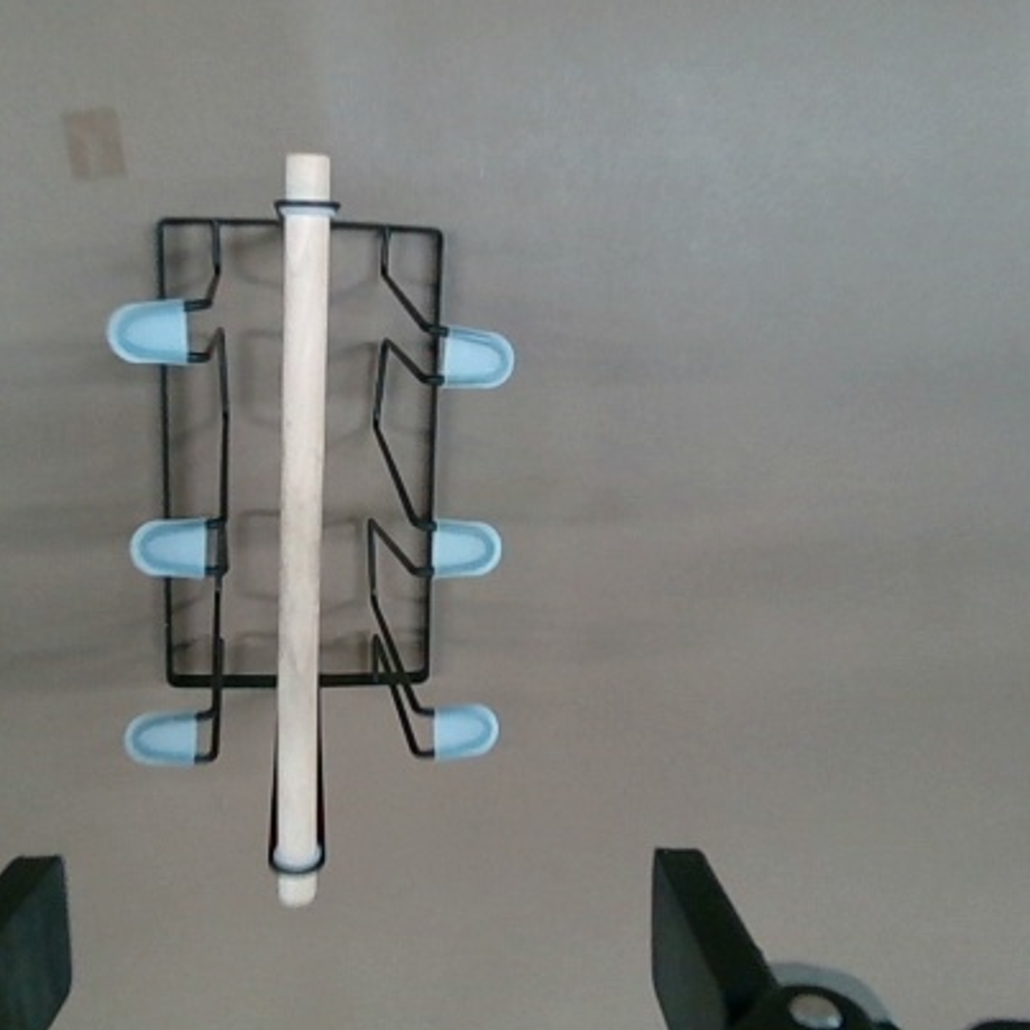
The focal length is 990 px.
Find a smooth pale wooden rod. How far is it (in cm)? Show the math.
Location: (295, 527)
Edges: (300, 906), (307, 154)
Apparent size = √((307 − 300)² + (906 − 154)²) = 752 px
Real size ≈ 25.1 cm
Depth = focal length × real size ÷ apparent size = 990 × 25.1 ÷ 752 = 33.0 cm
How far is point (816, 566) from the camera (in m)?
0.532
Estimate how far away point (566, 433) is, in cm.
49.8
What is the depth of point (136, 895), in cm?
52.6
